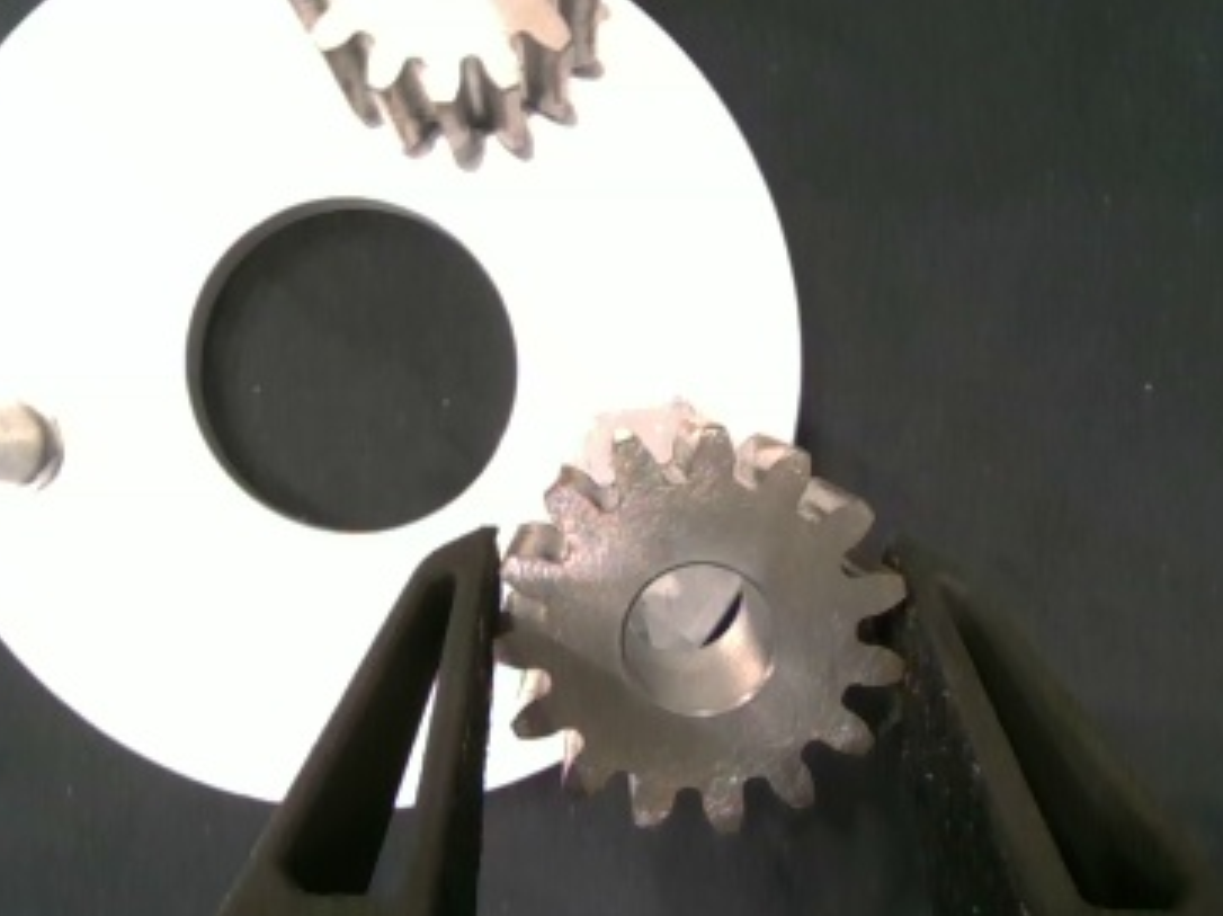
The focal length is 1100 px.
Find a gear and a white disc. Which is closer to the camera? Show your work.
Gear: pixel (687, 606), depth ≈ 12.6 cm
White disc: pixel (157, 130), depth ≈ 16.0 cm
Comparison: 12.6 < 16.0
Closer to the camera: gear
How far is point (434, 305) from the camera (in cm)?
17.1
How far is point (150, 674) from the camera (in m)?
0.17
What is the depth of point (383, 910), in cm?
7.4
